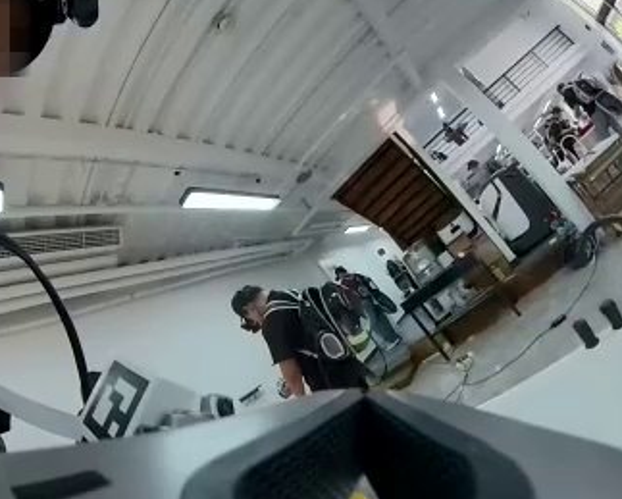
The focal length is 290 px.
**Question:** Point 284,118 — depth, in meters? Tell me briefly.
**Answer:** Seen from the camera, point 284,118 lies at a depth of 2.490 m.

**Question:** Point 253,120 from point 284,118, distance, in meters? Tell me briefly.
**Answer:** The distance separating point 253,120 and point 284,118 is roughly 0.305 m.

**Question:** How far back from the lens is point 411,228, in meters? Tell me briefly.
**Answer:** The range from the camera to point 411,228 is 4.669 m.

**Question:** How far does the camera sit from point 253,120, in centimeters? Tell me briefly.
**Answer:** The camera sees point 253,120 at a depth of 232.5 cm.

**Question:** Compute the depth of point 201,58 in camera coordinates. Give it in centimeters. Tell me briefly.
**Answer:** Seen from the camera, point 201,58 lies at a depth of 161.6 cm.

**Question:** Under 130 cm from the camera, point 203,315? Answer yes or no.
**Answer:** No.

